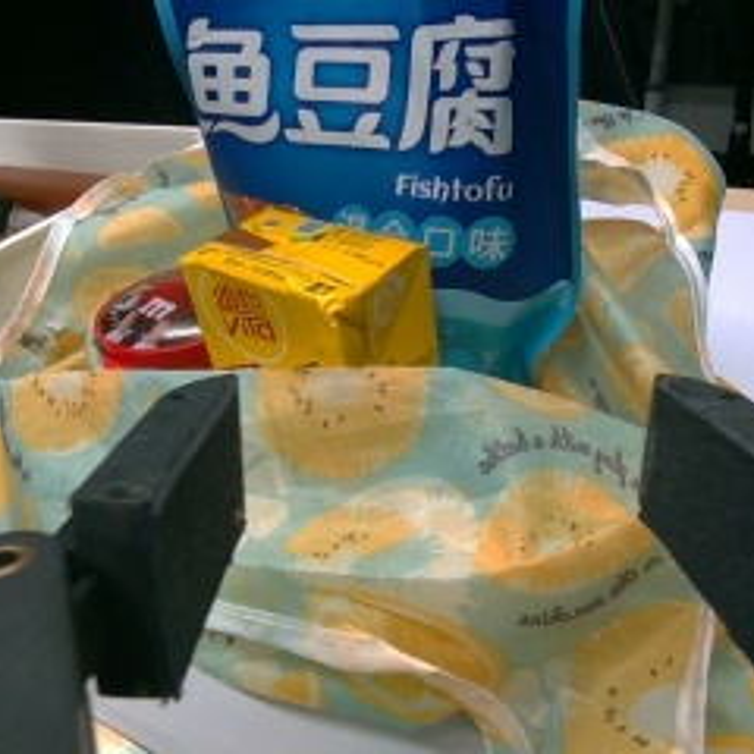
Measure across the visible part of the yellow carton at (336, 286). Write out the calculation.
Real size ~ 7.2 cm
Edges: (190, 291), (429, 284)
Size in pixels = sqrt((429 - 190)**2 + (291 - 284)**2) = 239 px
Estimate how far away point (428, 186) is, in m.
0.204
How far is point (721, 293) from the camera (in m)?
0.355
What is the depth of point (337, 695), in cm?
17.2
